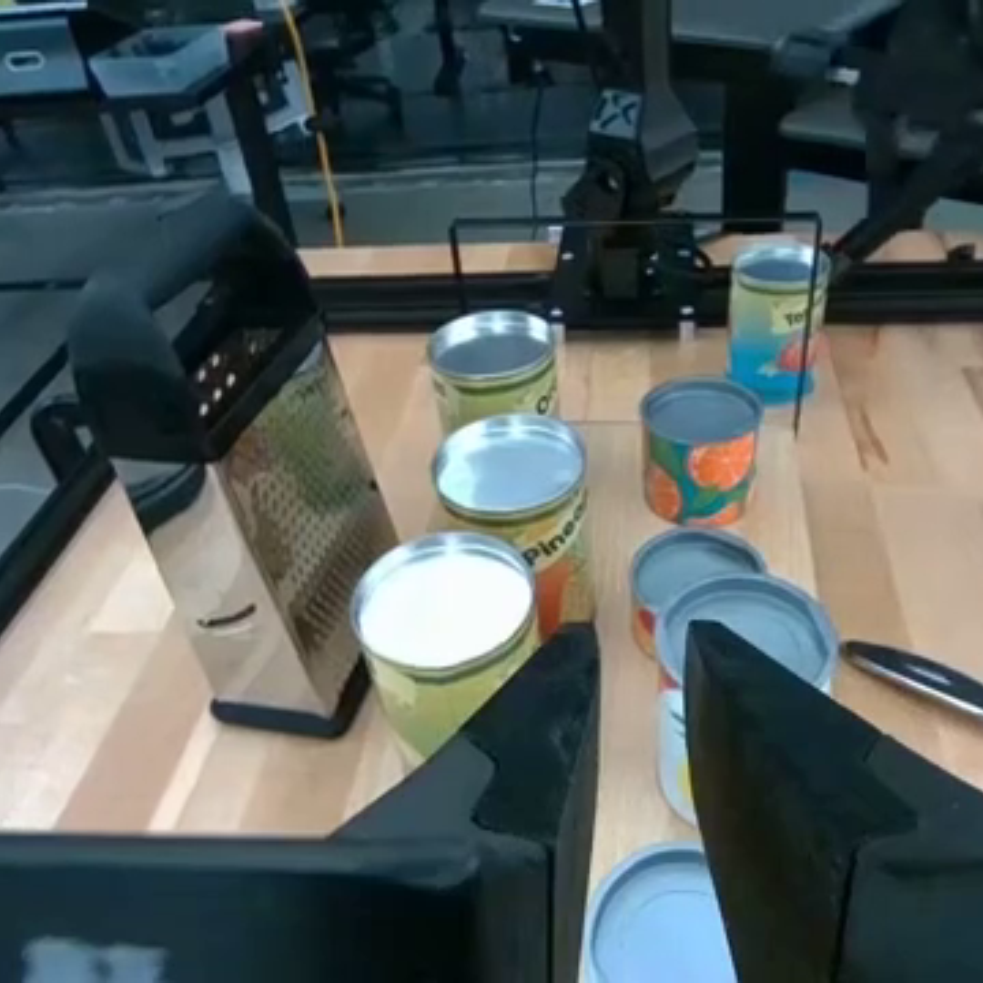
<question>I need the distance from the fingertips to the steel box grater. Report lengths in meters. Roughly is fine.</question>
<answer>0.29 m</answer>
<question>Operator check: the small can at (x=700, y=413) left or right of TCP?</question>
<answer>right</answer>
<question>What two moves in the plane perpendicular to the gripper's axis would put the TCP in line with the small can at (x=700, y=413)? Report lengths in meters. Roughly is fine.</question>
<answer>right: 0.07 m and down: 0.06 m</answer>
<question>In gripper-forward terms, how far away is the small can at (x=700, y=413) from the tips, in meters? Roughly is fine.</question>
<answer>0.36 m</answer>
